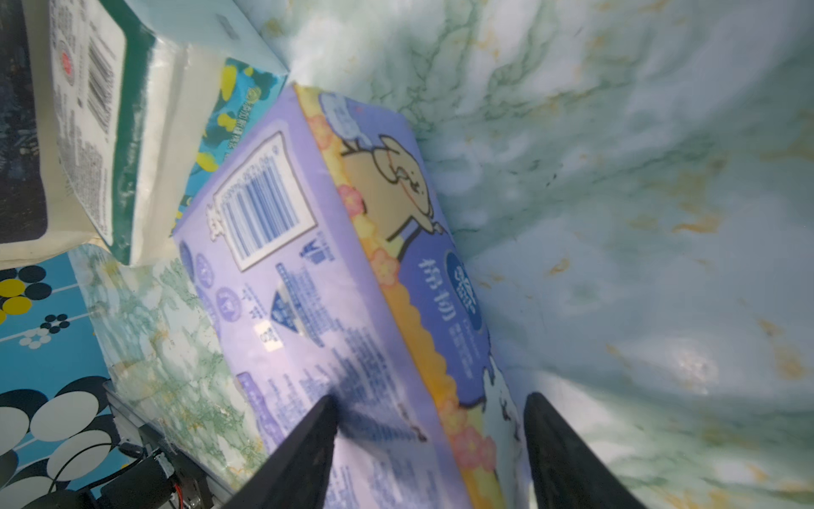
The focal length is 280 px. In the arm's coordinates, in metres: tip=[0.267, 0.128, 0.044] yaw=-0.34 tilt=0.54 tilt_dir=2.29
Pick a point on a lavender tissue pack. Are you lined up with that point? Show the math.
Lavender tissue pack: pixel (320, 258)
Spot straight below the gripper: (424, 411)
Offset right in the picture ~ -0.017 m
Offset up in the picture ~ 0.052 m
Picture right, in the arm's axes = (cos(yaw), sin(yaw)) = (cos(-0.34), sin(-0.34)) = (0.943, -0.333)
Picture up, in the arm's axes = (-sin(yaw), cos(yaw)) = (0.333, 0.943)
Move = offset right * picture right + offset up * picture up = -0.017 * (0.943, -0.333) + 0.052 * (0.333, 0.943) = (0.001, 0.055) m
Target = tip + move = (0.267, 0.128) + (0.001, 0.055) = (0.268, 0.183) m
Length of the move = sqrt(0.001**2 + 0.055**2) = 0.055 m
Lined up (within 0.02 m)? 0.055 >= 0.02, so no
